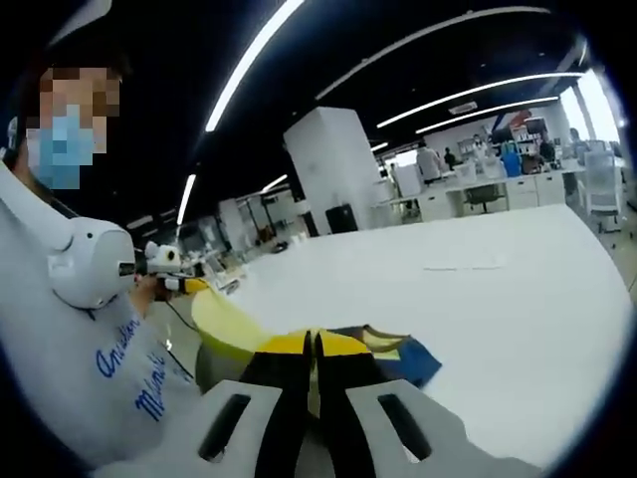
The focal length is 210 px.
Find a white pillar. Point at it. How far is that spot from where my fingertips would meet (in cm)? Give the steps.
Where the fingertips would meet: pixel (332, 325), depth ≈ 12.8 cm
White pillar: pixel (333, 169), depth ≈ 318.7 cm
Ahead = object depth - fingertip depth = 318.7 - 12.8 = 305.9 cm
Right of the fingertips ≈ 28.9 cm
Down from the fingertips ≈ -114.8 cm
Distance = √(ahead² + right² + down²) = √(305.9² + 28.9² + (-114.8)²) = 328.0 cm
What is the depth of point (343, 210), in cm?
306.9
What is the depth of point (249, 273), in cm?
152.4
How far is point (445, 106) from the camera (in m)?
4.037
